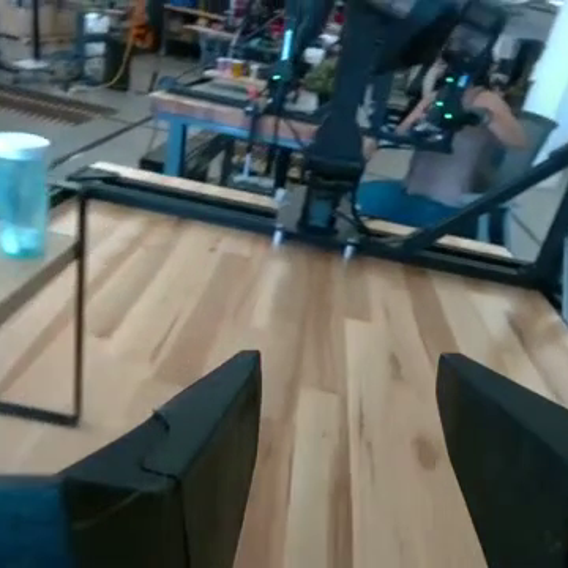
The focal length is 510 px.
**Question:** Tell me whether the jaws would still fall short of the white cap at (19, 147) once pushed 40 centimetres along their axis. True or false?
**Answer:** false

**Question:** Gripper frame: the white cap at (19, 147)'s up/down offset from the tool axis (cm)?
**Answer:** 3.5 up

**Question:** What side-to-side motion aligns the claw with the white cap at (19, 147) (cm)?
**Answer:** 15.5 left

